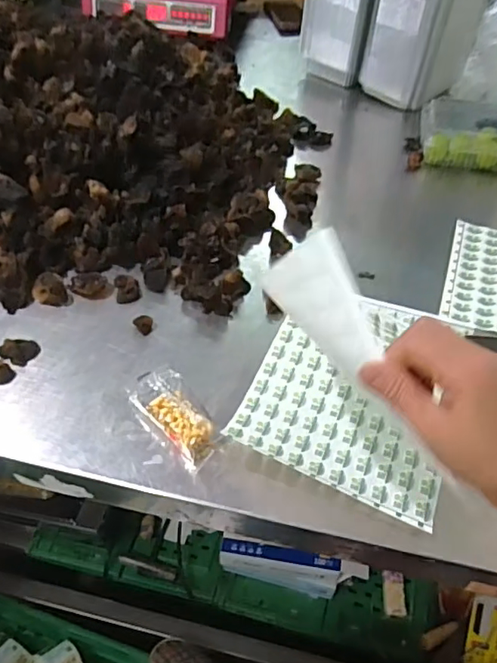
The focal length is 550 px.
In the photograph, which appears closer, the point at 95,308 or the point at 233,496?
the point at 233,496

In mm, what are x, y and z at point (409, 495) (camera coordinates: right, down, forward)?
(150, 155, 489)

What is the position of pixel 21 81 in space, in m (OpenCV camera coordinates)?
(-0.299, -0.316, 0.792)

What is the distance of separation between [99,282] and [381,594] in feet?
2.50

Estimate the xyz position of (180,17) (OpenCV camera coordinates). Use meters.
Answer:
(-0.130, -0.577, 1.169)

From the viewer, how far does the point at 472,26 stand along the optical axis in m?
1.05

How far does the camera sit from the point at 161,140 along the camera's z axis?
81.6 cm

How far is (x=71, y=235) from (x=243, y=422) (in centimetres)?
34.6

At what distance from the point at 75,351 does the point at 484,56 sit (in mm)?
942

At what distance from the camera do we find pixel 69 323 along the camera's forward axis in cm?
64.4

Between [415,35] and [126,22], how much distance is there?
456 mm

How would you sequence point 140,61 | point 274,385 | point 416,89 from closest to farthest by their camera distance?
point 274,385, point 140,61, point 416,89

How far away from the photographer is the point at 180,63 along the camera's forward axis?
0.92 metres

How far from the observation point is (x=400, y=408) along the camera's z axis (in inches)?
13.06

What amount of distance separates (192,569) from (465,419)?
0.82 m

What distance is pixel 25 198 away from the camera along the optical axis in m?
0.72

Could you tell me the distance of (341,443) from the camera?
0.53 meters

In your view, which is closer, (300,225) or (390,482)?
(390,482)

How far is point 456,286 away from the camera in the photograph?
0.71m

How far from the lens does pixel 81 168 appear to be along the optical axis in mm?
761

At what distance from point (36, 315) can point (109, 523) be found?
509mm

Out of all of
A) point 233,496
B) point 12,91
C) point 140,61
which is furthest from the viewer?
point 140,61

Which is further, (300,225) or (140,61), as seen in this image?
(140,61)
